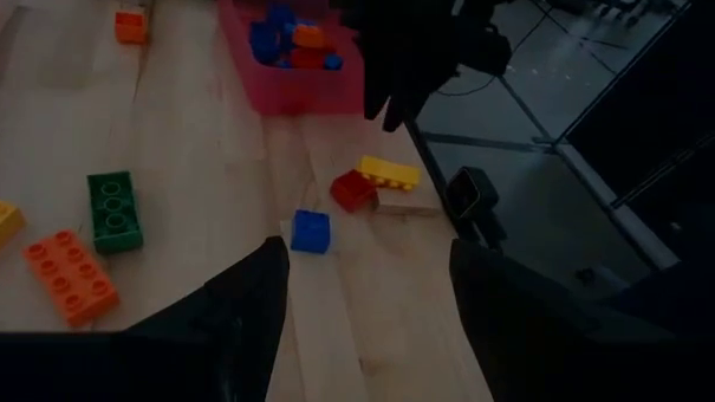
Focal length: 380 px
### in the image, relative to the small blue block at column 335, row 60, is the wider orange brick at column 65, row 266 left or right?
left

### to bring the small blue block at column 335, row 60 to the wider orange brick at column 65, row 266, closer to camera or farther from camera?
closer

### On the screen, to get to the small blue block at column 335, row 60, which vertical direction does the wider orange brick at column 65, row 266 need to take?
up

